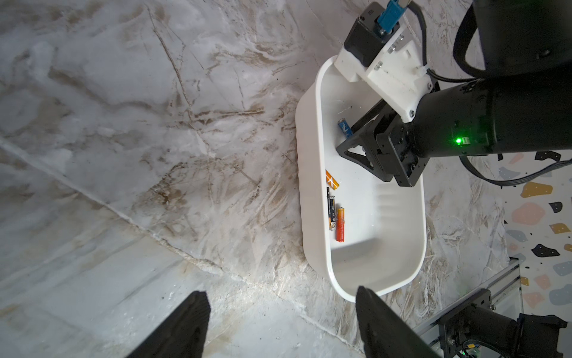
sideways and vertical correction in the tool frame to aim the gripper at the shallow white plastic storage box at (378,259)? 0.14 meters right and 0.13 meters down
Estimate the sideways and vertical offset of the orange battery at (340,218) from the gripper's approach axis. 0.08 meters right and 0.07 meters down
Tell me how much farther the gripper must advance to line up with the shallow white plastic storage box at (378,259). 0.15 meters
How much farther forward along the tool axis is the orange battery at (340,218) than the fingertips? 0.16 meters
